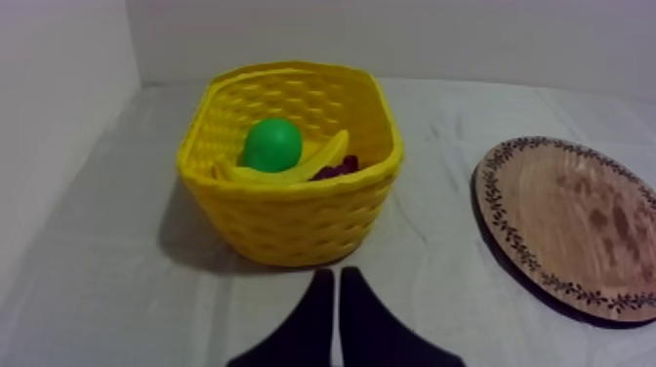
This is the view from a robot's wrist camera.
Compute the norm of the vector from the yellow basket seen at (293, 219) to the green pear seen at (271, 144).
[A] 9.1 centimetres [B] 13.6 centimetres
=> B
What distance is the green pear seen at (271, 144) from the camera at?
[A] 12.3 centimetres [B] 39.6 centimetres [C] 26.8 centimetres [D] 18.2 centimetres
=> B
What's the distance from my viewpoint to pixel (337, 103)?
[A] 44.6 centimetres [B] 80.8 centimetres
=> A
